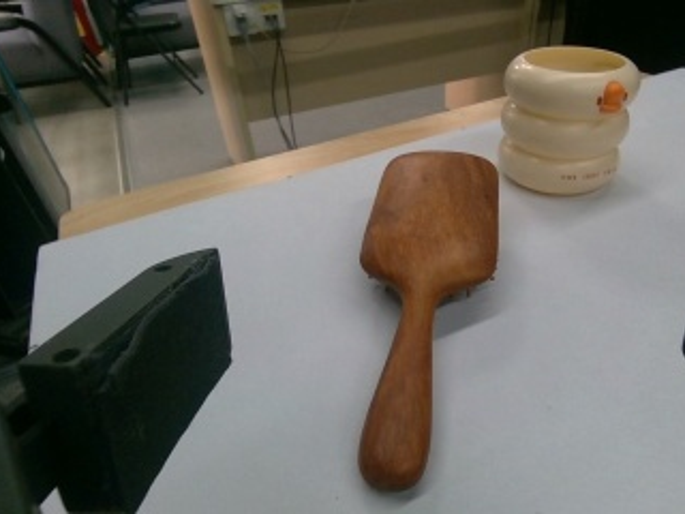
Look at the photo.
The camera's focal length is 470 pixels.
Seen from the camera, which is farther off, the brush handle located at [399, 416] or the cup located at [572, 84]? The cup.
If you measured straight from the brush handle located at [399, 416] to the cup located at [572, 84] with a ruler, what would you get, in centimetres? 26.5 centimetres.
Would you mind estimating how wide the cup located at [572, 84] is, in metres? 0.098 metres.
